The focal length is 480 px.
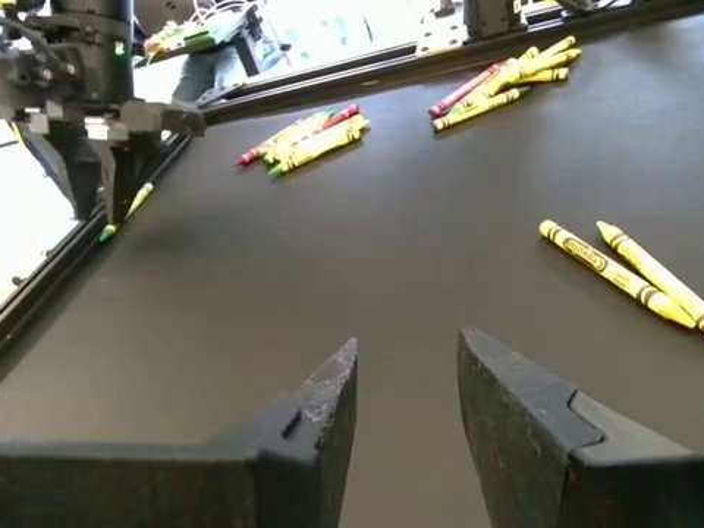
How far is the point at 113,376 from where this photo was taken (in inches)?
10.87

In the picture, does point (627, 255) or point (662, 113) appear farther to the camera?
point (662, 113)

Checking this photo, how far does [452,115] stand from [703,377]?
28.6 centimetres

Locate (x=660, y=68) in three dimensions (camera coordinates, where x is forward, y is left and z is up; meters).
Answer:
(0.370, -0.242, 0.154)

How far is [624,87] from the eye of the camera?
0.365 metres

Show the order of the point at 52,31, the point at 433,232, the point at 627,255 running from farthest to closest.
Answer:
the point at 52,31 > the point at 433,232 > the point at 627,255

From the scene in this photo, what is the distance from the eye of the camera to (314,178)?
39.7 centimetres

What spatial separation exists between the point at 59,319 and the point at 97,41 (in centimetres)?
20.1

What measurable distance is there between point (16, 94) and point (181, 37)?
1.577 m

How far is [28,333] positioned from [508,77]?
434 mm

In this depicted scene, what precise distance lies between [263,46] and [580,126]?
1.994 metres

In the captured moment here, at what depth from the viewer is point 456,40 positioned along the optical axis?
50.4 cm

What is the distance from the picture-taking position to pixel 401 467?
7.26 inches

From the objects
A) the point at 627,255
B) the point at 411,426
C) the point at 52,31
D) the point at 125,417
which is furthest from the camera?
the point at 52,31

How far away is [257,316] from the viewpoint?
0.282m

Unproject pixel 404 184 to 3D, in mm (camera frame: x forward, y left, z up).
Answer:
(350, -38, 59)

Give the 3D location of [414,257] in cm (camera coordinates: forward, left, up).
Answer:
(28.2, -3.7, 0.4)

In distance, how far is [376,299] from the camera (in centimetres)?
26.3

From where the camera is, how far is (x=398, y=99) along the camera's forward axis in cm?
47.8

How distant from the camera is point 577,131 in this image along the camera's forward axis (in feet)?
1.101

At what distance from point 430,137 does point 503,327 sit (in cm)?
22.0

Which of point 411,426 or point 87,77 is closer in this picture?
point 411,426

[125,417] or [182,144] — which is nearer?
[125,417]
